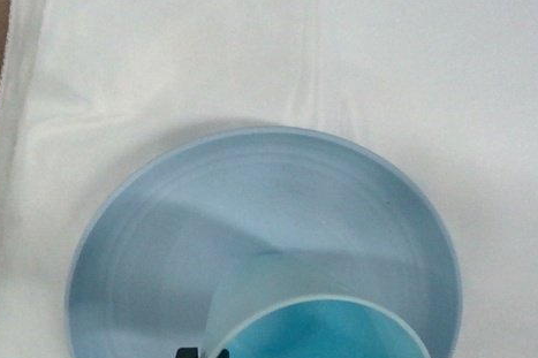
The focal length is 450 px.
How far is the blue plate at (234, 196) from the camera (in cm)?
22.9
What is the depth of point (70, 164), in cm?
22.0
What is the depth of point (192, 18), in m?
0.20
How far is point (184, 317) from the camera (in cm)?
24.0
